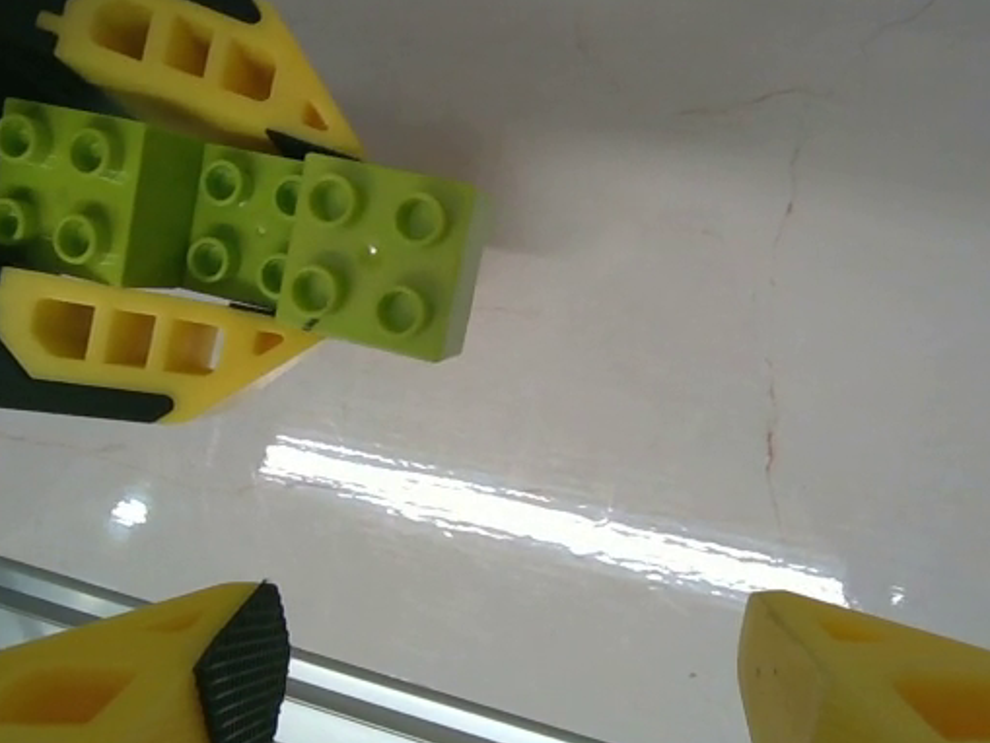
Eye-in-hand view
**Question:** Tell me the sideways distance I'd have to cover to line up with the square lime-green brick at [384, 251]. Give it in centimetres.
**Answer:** 2.3 cm to the left

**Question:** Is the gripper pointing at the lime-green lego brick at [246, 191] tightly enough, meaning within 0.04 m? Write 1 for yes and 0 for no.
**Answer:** 0

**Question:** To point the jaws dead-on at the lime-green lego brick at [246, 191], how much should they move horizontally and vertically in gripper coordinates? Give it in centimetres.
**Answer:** 5.2 cm to the left; 3.2 cm up

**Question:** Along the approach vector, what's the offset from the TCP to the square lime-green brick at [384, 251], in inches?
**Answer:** about 2.5 in

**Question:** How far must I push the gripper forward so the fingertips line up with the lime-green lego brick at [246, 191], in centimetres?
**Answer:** about 7.9 cm

